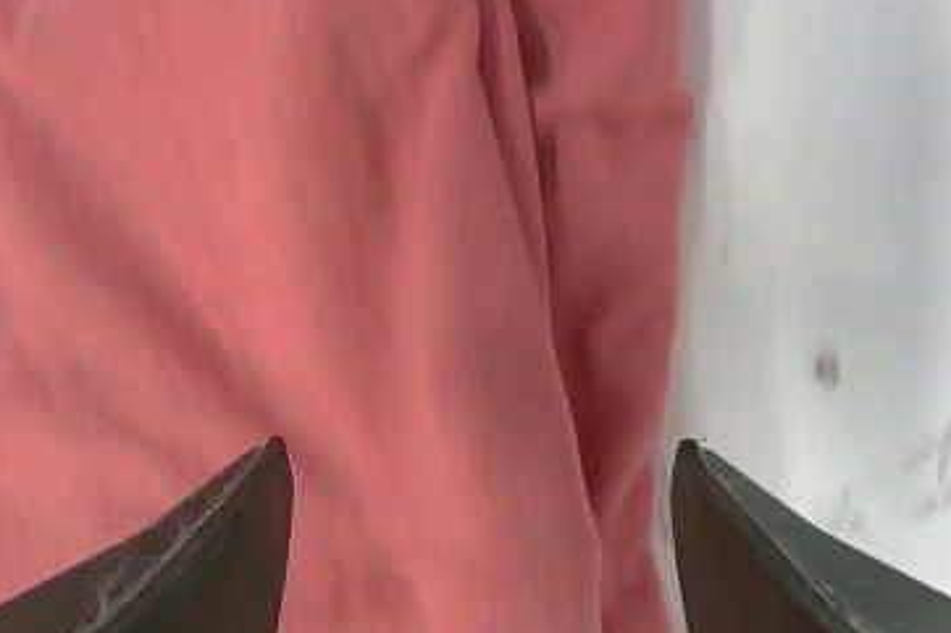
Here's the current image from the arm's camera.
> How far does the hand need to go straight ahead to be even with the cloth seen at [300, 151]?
6.7 cm.
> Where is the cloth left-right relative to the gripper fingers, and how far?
3.3 cm to the left.
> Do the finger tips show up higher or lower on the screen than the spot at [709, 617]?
Higher.
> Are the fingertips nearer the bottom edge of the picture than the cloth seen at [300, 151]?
Yes.
